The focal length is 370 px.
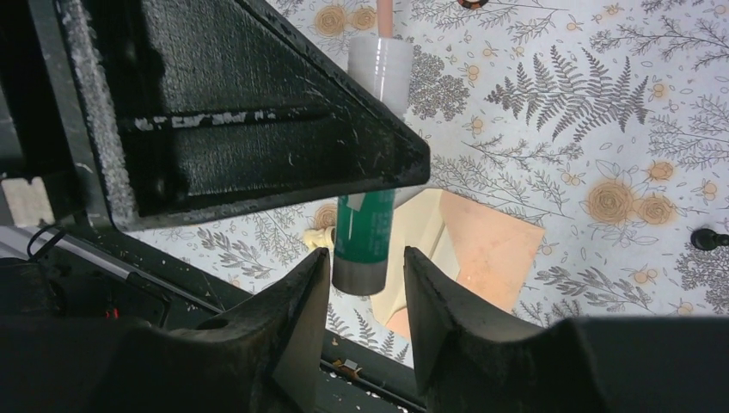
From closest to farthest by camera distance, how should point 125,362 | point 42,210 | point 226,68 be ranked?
point 125,362 < point 42,210 < point 226,68

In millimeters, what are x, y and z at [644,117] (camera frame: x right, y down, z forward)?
(277, -94, 369)

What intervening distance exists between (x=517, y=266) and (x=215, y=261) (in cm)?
34.5

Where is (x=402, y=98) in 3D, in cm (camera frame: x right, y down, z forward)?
(1.0, -3.4, 11.2)

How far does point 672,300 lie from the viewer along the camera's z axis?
35.3cm

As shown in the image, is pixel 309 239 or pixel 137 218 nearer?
pixel 137 218

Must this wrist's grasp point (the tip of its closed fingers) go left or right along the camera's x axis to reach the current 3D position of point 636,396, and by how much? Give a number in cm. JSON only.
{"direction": "right", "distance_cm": 2.2}

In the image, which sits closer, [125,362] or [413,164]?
[125,362]

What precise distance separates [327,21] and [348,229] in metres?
0.396

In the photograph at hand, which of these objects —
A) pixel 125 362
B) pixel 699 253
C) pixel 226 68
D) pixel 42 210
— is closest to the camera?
pixel 125 362

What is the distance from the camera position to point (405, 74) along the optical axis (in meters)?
0.110

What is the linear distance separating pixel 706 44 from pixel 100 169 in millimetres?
507

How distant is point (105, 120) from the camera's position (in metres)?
0.076

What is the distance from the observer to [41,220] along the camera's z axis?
0.071m

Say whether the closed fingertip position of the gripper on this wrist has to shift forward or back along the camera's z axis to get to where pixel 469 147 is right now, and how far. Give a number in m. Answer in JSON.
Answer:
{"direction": "forward", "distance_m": 0.250}

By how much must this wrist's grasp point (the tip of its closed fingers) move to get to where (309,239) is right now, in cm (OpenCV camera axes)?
(-6.4, 1.4, 26.8)

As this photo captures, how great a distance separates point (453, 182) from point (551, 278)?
5.46 inches

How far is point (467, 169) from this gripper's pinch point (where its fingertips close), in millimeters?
278

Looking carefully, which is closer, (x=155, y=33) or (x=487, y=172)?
(x=155, y=33)

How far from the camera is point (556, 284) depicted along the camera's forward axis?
0.374 meters

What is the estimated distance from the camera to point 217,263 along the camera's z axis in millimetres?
447

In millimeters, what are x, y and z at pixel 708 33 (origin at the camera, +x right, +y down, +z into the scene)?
(335, -175, 363)

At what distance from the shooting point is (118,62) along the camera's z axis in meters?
0.078

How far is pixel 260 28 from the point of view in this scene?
91mm

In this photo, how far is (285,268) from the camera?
1.410 ft

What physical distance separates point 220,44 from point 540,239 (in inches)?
14.36

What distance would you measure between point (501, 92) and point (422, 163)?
13.11 inches
